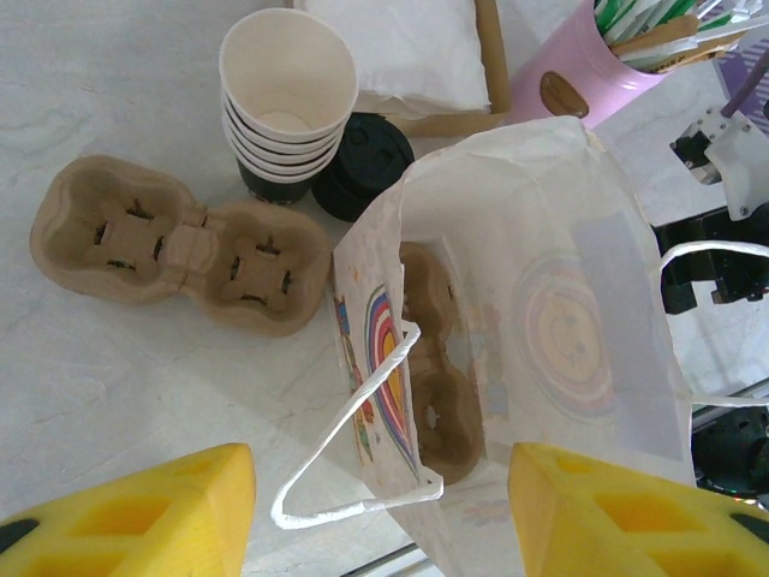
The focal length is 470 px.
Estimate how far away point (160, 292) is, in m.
0.360
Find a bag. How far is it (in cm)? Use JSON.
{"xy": [526, 210], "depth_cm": 31.5}
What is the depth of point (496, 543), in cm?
27.7
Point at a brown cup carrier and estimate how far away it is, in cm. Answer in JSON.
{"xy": [121, 233], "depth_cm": 39.1}
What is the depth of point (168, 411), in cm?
40.8
